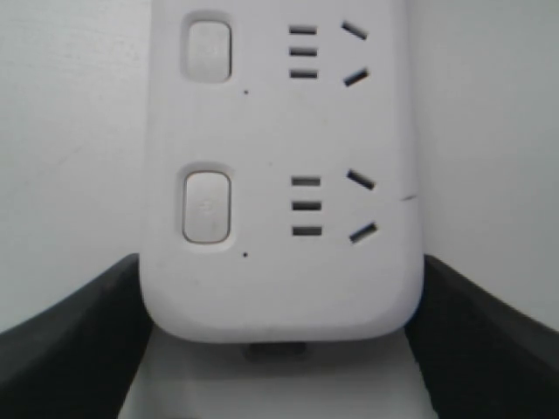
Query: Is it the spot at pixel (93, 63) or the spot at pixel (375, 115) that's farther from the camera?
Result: the spot at pixel (93, 63)
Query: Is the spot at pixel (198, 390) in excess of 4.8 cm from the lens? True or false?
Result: true
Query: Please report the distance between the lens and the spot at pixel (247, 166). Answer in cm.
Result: approx. 10.5 cm
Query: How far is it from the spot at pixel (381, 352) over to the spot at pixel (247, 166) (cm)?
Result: approx. 6.6 cm
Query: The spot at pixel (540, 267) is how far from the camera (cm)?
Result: approx. 13.7 cm
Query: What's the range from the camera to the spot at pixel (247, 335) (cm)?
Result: approx. 9.7 cm
